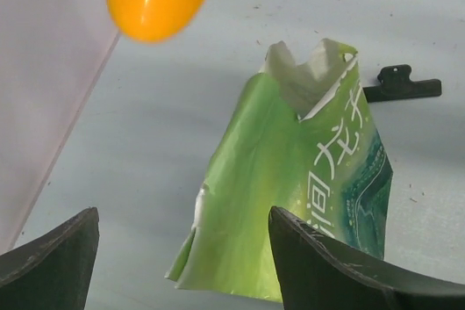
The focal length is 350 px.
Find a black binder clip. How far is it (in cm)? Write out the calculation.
Location: (396, 87)
Endpoints: (400, 65), (403, 99)
Span in pixels = √((403 − 400)² + (99 − 65)²) = 34 px
Actual span ≈ 4.4 cm
Depth = focal length × actual span ÷ span in pixels = 350 × 4.4 ÷ 34 = 45.3 cm
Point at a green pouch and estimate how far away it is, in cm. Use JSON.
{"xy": [300, 149], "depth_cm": 24.1}
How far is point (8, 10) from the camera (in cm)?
46.3
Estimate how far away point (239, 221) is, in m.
0.192
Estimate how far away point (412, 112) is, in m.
0.437
